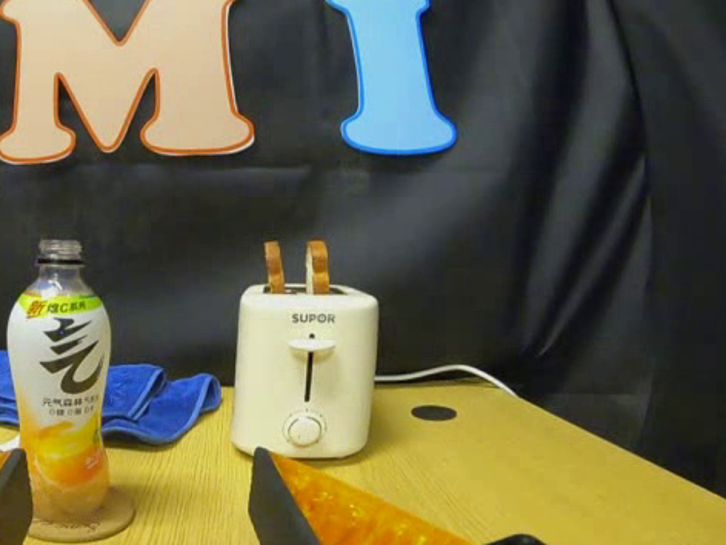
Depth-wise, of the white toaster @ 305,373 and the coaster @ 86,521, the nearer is the coaster.
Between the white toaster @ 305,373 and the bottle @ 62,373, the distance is 20.0 centimetres.
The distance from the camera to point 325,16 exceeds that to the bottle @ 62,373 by 37.1 centimetres.
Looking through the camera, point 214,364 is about 60.0 centimetres away.
